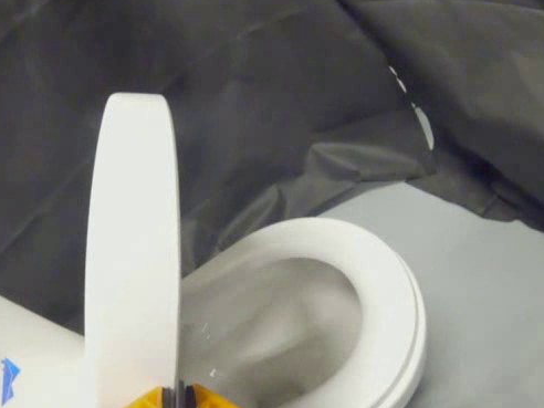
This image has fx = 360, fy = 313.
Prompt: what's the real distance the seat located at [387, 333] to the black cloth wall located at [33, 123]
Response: 859 mm

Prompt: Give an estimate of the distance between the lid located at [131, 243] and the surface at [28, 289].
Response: 1044 mm

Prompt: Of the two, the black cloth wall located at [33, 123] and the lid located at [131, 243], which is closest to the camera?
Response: the lid

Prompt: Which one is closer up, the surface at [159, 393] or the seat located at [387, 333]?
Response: the surface at [159, 393]

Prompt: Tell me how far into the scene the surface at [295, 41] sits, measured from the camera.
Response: 851 mm

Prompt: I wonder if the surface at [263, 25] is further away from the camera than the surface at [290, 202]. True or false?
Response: false

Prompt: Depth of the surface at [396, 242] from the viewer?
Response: 905 mm

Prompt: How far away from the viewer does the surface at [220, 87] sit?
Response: 939 mm

